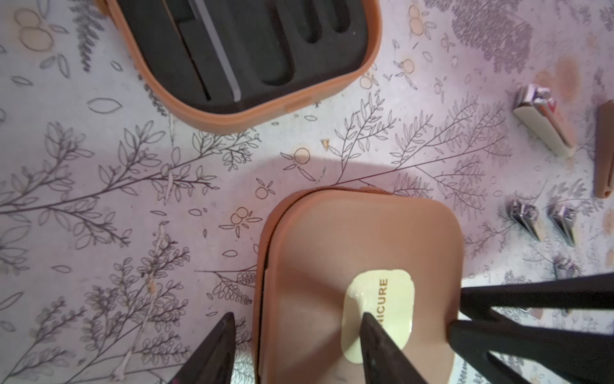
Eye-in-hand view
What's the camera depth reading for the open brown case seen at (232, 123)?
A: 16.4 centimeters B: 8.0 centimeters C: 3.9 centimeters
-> B: 8.0 centimeters
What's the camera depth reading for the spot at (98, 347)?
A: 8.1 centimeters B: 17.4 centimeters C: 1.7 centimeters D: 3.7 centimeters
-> A: 8.1 centimeters
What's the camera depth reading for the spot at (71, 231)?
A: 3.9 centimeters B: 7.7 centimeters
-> B: 7.7 centimeters
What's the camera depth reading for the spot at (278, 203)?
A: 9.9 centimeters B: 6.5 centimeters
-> A: 9.9 centimeters
